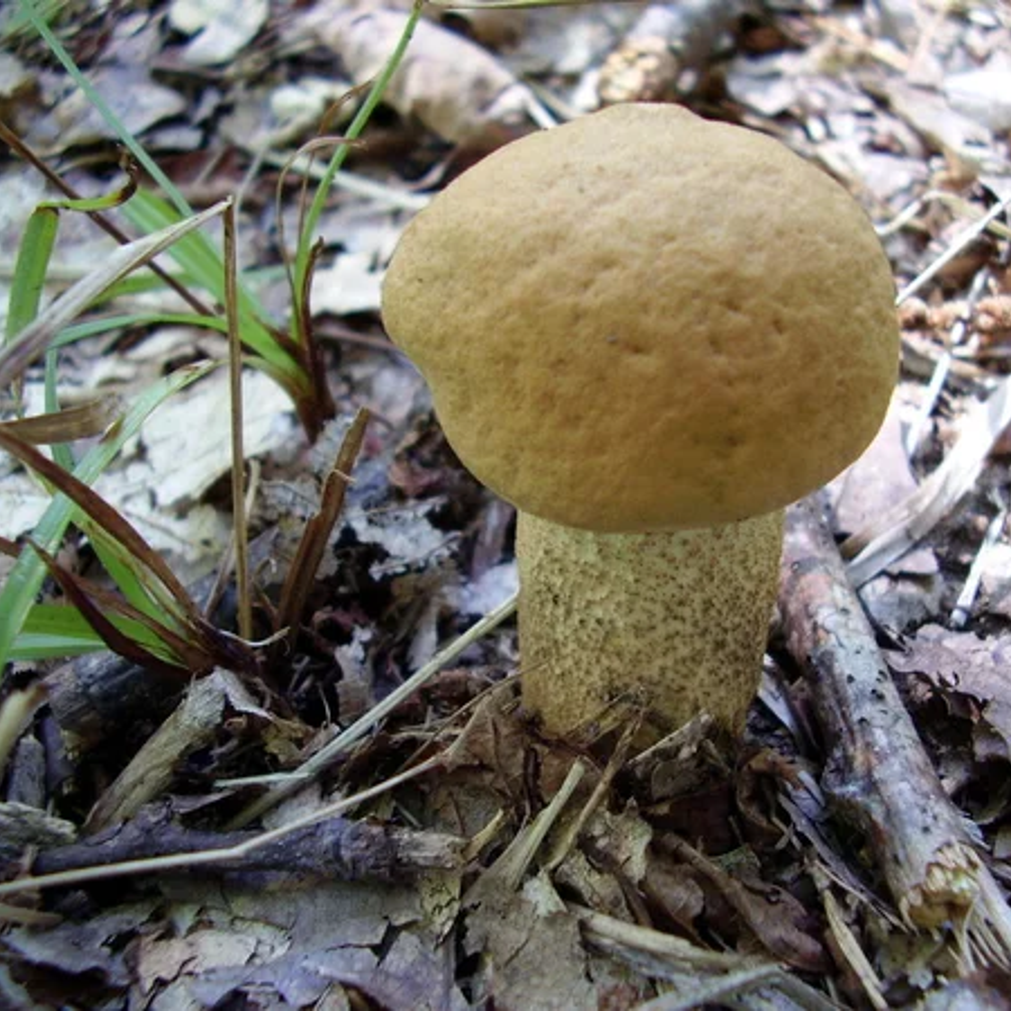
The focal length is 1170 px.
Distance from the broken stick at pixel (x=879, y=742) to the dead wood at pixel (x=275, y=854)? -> 10.1 cm
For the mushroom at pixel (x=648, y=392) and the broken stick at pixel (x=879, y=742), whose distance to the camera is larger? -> The broken stick
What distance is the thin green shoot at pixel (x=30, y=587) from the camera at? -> 17.3 cm
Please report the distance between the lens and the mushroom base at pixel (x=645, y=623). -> 19.2 cm
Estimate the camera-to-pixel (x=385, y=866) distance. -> 18.6 cm
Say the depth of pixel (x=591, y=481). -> 15.6 cm
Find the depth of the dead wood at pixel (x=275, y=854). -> 18.6 cm
